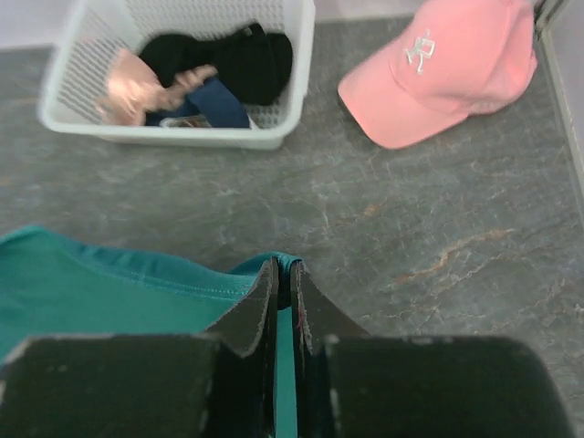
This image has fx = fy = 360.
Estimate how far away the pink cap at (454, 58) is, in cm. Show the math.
Actual span ~ 25.7 cm
Edges: (345, 102), (533, 27)
Span in pixels = sqrt((533 - 345)**2 + (102 - 27)**2) = 202 px
Depth = focal length * actual span / span in pixels = 360 * 25.7 / 202 = 45.8 cm
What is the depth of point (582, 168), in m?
0.474
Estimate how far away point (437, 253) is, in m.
0.463
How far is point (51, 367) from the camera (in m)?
0.033
